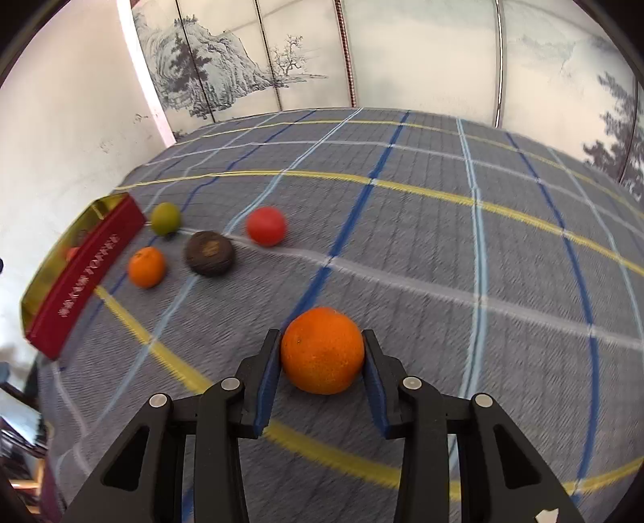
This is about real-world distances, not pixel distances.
range point x=368, y=225 to point x=288, y=241 - 6.2 centimetres
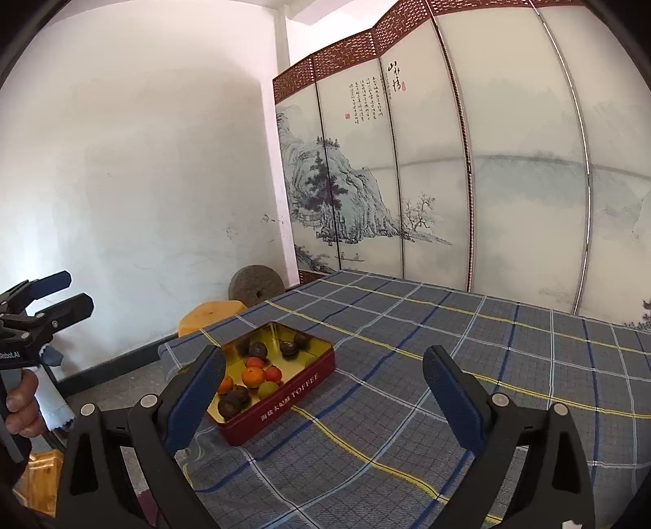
range point x=280, y=223 to point x=490, y=306 - 176.0 centimetres
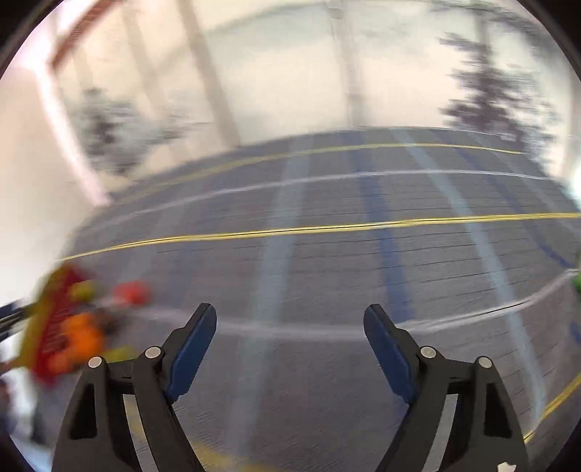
range point x=180, y=280 to point x=468, y=319 - 27.6 centimetres
